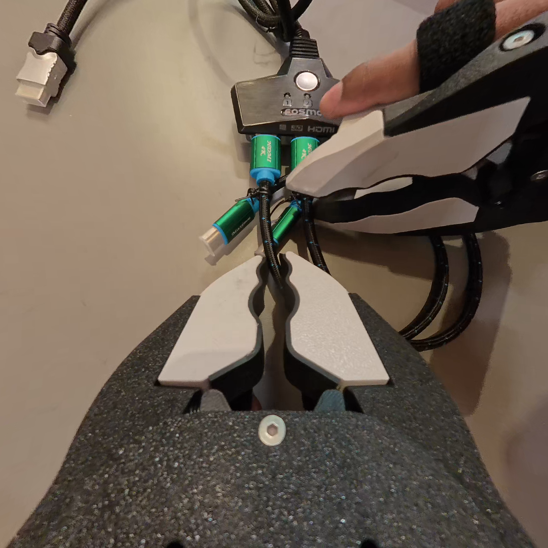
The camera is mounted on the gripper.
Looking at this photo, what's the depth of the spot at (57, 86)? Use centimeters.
16
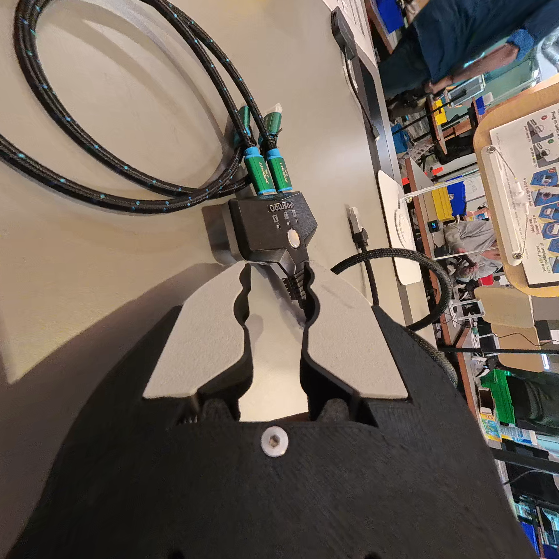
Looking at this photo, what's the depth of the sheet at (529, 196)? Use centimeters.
40
